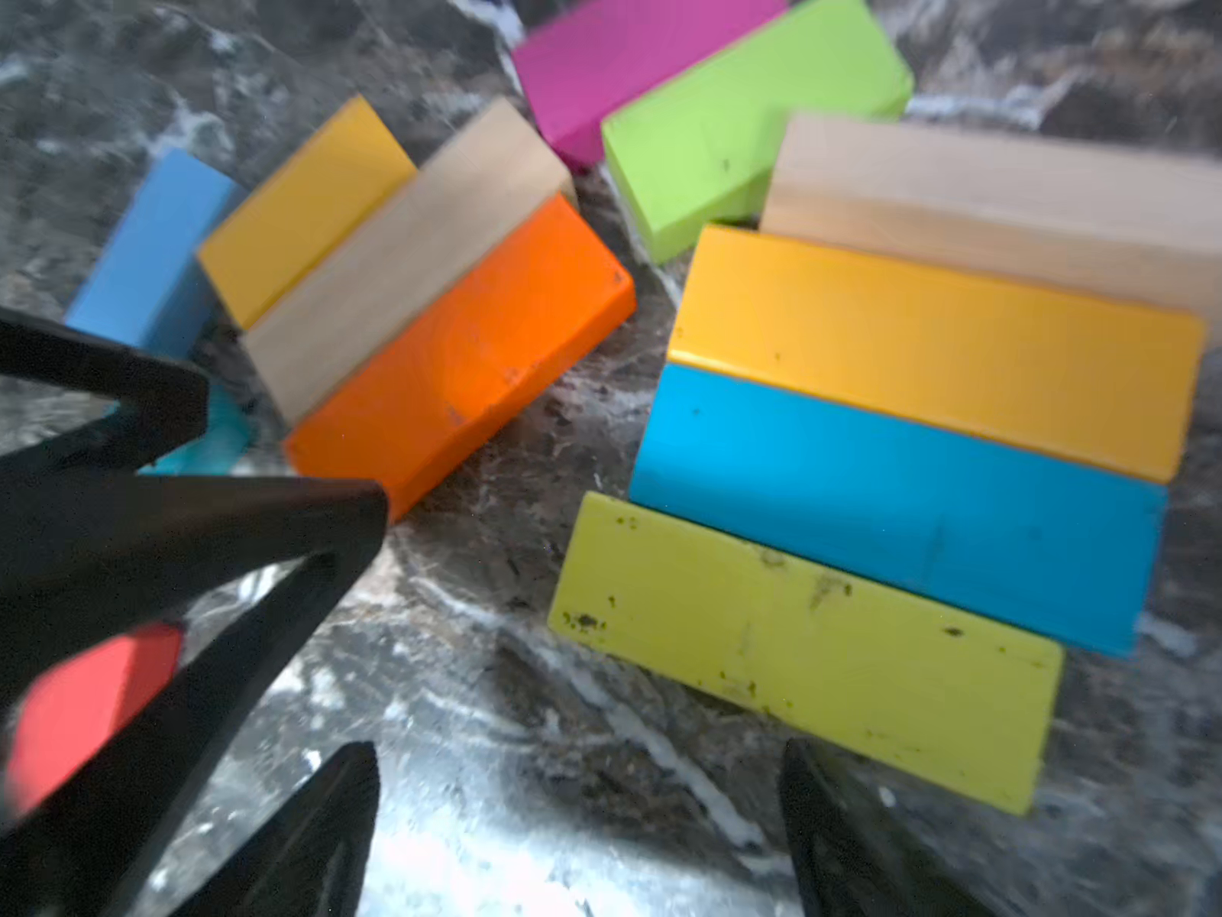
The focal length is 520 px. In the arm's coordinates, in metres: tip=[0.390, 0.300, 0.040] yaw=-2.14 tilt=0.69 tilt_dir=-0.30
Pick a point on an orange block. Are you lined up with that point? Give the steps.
Orange block: at (535, 307)
Going straight down, the gripper lands at: (594, 731)
Error right in the image ~ -0.010 m
Error up in the image ~ 0.088 m
Image right, in the arm's axes = (cos(yaw), sin(yaw)) = (cos(-2.14), sin(-2.14)) = (-0.539, -0.842)
Image up, in the arm's axes = (-sin(yaw), cos(yaw)) = (0.842, -0.539)
Move = error right * image right + error up * image up = -0.010 * (-0.539, -0.842) + 0.088 * (0.842, -0.539) = (0.079, -0.039) m
Target = tip + move = (0.390, 0.300) + (0.079, -0.039) = (0.469, 0.261) m
Distance to move = sqrt(0.079**2 + (-0.039)**2) = 0.088 m
Lined up (within 0.02 m)? 0.088 >= 0.02, so no
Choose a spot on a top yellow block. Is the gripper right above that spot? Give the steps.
Top yellow block: at (1059, 374)
Going straight down, the gripper lands at: (594, 731)
Error right in the image ~ 0.088 m
Error up in the image ~ 0.066 m
Image right, in the arm's axes = (cos(yaw), sin(yaw)) = (cos(-2.14), sin(-2.14)) = (-0.539, -0.842)
Image up, in the arm's axes = (-sin(yaw), cos(yaw)) = (0.842, -0.539)
Move = error right * image right + error up * image up = 0.088 * (-0.539, -0.842) + 0.066 * (0.842, -0.539) = (0.008, -0.110) m
Target = tip + move = (0.390, 0.300) + (0.008, -0.110) = (0.398, 0.190) m
Distance to move = sqrt(0.008**2 + (-0.110)**2) = 0.110 m
Lined up (within 0.02 m)? 0.110 >= 0.02, so no
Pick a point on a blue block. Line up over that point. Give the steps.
Blue block: at (1023, 536)
Going straight down, the gripper lands at: (594, 731)
Error right in the image ~ 0.081 m
Error up in the image ~ 0.039 m
Image right, in the arm's axes = (cos(yaw), sin(yaw)) = (cos(-2.14), sin(-2.14)) = (-0.539, -0.842)
Image up, in the arm's axes = (-sin(yaw), cos(yaw)) = (0.842, -0.539)
Move = error right * image right + error up * image up = 0.081 * (-0.539, -0.842) + 0.039 * (0.842, -0.539) = (-0.011, -0.089) m
Target = tip + move = (0.390, 0.300) + (-0.011, -0.089) = (0.379, 0.211) m
Distance to move = sqrt((-0.011)**2 + (-0.089)**2) = 0.090 m
Lined up to begin with (within 0.02 m)? 0.090 >= 0.02, so no
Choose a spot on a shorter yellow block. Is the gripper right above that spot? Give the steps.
Shorter yellow block: at (916, 682)
Going straight down, the gripper lands at: (594, 731)
Error right in the image ~ 0.061 m
Error up in the image ~ 0.015 m
Image right, in the arm's axes = (cos(yaw), sin(yaw)) = (cos(-2.14), sin(-2.14)) = (-0.539, -0.842)
Image up, in the arm's axes = (-sin(yaw), cos(yaw)) = (0.842, -0.539)
Move = error right * image right + error up * image up = 0.061 * (-0.539, -0.842) + 0.015 * (0.842, -0.539) = (-0.020, -0.059) m
Target = tip + move = (0.390, 0.300) + (-0.020, -0.059) = (0.370, 0.241) m
Distance to move = sqrt((-0.020)**2 + (-0.059)**2) = 0.062 m
Lined up (within 0.02 m)? 0.062 >= 0.02, so no
